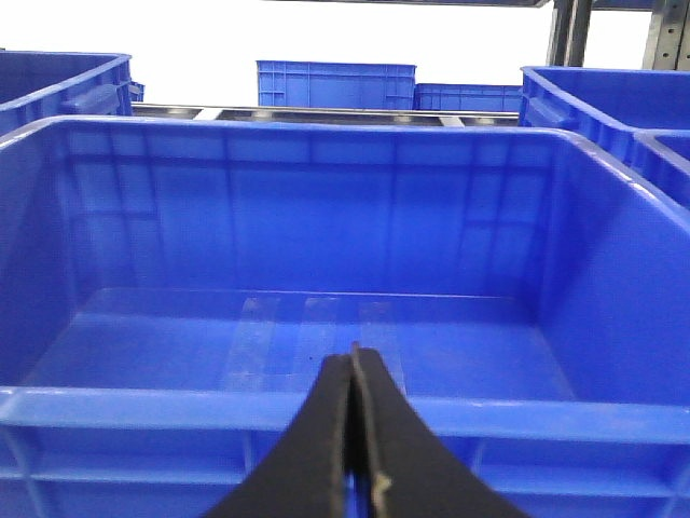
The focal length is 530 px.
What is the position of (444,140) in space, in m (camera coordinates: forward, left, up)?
(0.415, -0.075, 0.084)

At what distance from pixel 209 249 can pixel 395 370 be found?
0.641 feet

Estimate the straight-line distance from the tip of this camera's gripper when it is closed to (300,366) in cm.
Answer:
28.2

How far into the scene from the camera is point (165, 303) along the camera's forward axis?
0.465 meters

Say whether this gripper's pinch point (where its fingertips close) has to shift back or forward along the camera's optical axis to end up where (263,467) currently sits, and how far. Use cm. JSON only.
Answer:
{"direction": "back", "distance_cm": 4.4}

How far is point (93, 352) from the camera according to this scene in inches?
15.95

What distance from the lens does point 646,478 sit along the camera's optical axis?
0.590 ft

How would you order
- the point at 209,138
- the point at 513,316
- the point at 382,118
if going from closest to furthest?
1. the point at 209,138
2. the point at 513,316
3. the point at 382,118

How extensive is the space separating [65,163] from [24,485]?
308 mm

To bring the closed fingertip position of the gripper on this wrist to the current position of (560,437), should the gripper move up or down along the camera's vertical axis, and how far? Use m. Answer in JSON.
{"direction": "down", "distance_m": 0.024}

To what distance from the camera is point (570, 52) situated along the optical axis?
1.346 metres

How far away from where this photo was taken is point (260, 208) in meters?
0.445

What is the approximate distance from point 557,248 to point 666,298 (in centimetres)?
13.0

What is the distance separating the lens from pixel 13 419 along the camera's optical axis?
0.156m

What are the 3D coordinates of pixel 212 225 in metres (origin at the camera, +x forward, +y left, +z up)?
(0.454, 0.117, 0.020)

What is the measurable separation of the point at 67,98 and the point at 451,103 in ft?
3.351

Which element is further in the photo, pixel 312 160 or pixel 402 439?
pixel 312 160

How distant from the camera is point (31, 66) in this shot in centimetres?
68.0

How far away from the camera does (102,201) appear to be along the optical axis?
1.469 feet

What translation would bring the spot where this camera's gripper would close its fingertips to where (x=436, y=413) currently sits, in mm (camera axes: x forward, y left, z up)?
(44, -26, -19)

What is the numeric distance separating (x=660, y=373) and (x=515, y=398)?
101 mm

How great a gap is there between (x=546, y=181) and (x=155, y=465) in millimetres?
355

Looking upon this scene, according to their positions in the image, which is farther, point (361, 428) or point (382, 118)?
point (382, 118)

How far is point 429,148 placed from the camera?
41.7 centimetres

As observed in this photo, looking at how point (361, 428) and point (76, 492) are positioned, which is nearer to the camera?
point (361, 428)

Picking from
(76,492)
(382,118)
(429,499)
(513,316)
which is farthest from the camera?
(382,118)

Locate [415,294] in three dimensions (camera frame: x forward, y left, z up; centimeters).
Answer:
(47.8, -6.0, -4.2)
